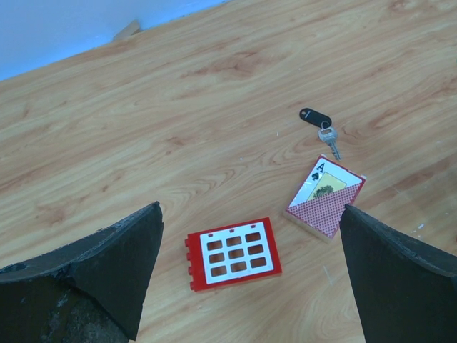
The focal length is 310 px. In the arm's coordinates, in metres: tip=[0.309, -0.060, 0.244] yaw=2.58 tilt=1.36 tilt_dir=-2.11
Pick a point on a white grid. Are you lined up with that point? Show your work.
White grid: at (233, 254)
Spot straight below the gripper: (265, 277)
Gap right in the picture ≈ -0.034 m
Gap up in the picture ≈ 0.024 m
Picture right, in the arm's axes = (cos(yaw), sin(yaw)) = (cos(2.58), sin(2.58)) = (-0.846, 0.533)
Picture up, in the arm's axes = (-sin(yaw), cos(yaw)) = (-0.533, -0.846)
Move = gap right * picture right + gap up * picture up = -0.034 * (-0.846, 0.533) + 0.024 * (-0.533, -0.846) = (0.016, -0.038) m
Goal = tip + move = (0.309, -0.060) + (0.016, -0.038) = (0.325, -0.098) m
Length of the move = sqrt(0.016^2 + (-0.038)^2) = 0.041 m
Lined up (within 0.02 m)? 0.041 >= 0.02, so no
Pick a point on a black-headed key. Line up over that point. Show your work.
Black-headed key: at (315, 116)
Spot straight below the gripper: (265, 277)
Gap right in the picture ≈ 0.074 m
Gap up in the picture ≈ 0.225 m
Picture right, in the arm's axes = (cos(yaw), sin(yaw)) = (cos(2.58), sin(2.58)) = (-0.846, 0.533)
Picture up, in the arm's axes = (-sin(yaw), cos(yaw)) = (-0.533, -0.846)
Move = gap right * picture right + gap up * picture up = 0.074 * (-0.846, 0.533) + 0.225 * (-0.533, -0.846) = (-0.183, -0.151) m
Goal = tip + move = (0.309, -0.060) + (-0.183, -0.151) = (0.126, -0.211) m
Length of the move = sqrt((-0.183)^2 + (-0.151)^2) = 0.237 m
Lined up before the move (within 0.02 m)? 0.237 >= 0.02, so no
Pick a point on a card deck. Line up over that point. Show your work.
Card deck: at (324, 196)
Spot straight below the gripper: (265, 277)
Gap right in the picture ≈ 0.072 m
Gap up in the picture ≈ 0.095 m
Picture right, in the arm's axes = (cos(yaw), sin(yaw)) = (cos(2.58), sin(2.58)) = (-0.846, 0.533)
Picture up, in the arm's axes = (-sin(yaw), cos(yaw)) = (-0.533, -0.846)
Move = gap right * picture right + gap up * picture up = 0.072 * (-0.846, 0.533) + 0.095 * (-0.533, -0.846) = (-0.112, -0.042) m
Goal = tip + move = (0.309, -0.060) + (-0.112, -0.042) = (0.197, -0.102) m
Length of the move = sqrt((-0.112)^2 + (-0.042)^2) = 0.120 m
Lined up before the move (within 0.02 m)? 0.120 >= 0.02, so no
